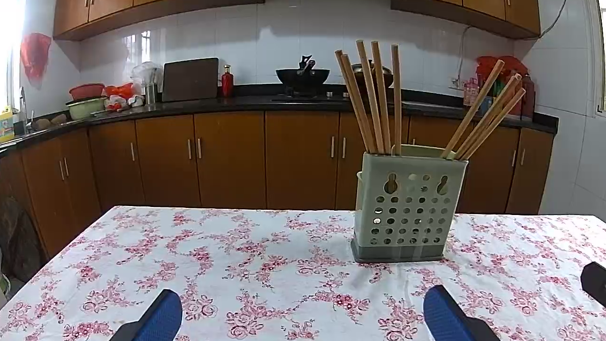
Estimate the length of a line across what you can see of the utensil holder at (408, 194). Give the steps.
Real size ≈ 15.3 cm
Edges: (403, 261), (414, 145)
Apparent size = √((414 - 403)² + (261 - 145)²) = 117 px
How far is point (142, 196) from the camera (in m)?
1.556
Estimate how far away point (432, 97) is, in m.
1.862
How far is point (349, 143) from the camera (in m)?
1.459
